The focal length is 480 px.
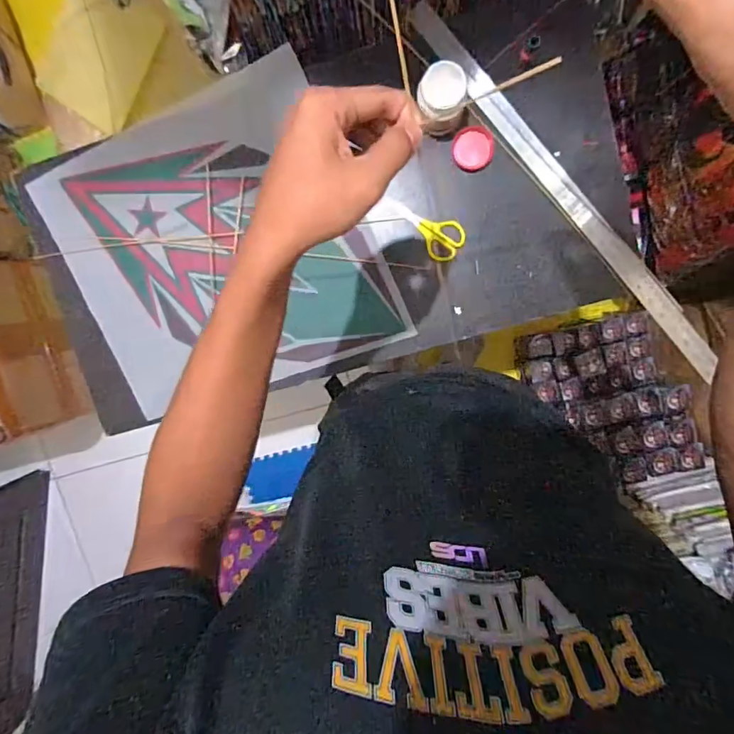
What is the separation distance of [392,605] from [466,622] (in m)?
0.04

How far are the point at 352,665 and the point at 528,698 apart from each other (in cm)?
7.2

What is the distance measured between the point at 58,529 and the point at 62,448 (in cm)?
26.8

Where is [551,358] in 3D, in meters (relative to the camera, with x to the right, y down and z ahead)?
(0.484, -0.023, 1.248)

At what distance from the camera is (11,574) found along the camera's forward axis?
1498mm

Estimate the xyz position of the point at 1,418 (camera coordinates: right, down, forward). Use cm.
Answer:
(-81.8, 11.5, 106.2)

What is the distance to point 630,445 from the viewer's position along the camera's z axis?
1.11 meters

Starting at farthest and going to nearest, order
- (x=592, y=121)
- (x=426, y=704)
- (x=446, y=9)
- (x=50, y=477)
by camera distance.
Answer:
(x=50, y=477)
(x=446, y=9)
(x=592, y=121)
(x=426, y=704)

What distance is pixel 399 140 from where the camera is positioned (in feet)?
1.01

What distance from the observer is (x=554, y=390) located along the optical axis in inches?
49.22

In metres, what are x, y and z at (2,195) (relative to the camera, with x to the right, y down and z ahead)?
(-0.997, -0.469, 1.299)

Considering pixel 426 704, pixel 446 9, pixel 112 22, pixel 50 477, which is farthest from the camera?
pixel 50 477

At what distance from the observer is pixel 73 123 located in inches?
52.73

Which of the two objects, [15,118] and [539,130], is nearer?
[539,130]

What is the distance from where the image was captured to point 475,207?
0.63 m

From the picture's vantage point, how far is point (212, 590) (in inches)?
14.01

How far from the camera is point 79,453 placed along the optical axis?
159.7 centimetres

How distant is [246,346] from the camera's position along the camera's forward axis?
325 mm

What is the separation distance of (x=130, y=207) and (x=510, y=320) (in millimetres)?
549

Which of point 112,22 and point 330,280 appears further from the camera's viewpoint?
point 112,22

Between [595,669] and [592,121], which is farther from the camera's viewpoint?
[592,121]

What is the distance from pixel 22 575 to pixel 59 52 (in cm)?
156.1

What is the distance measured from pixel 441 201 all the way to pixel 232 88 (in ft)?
1.03
